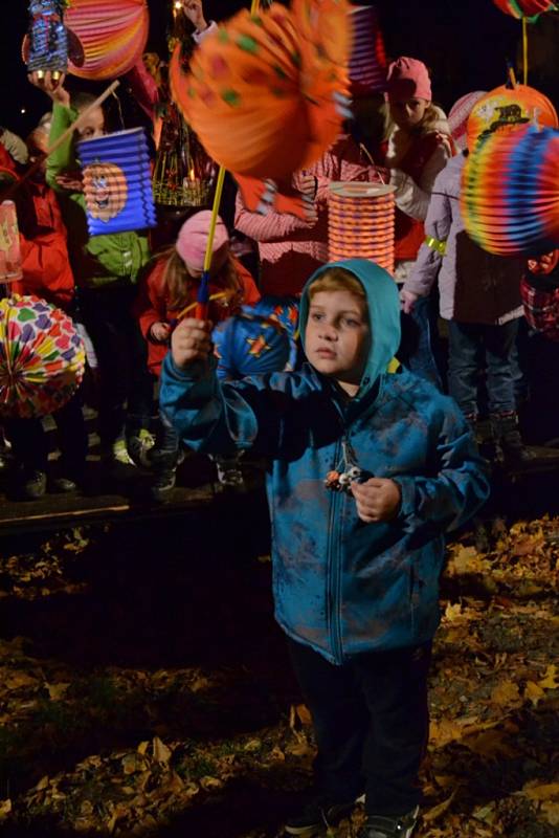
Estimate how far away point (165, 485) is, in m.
5.387
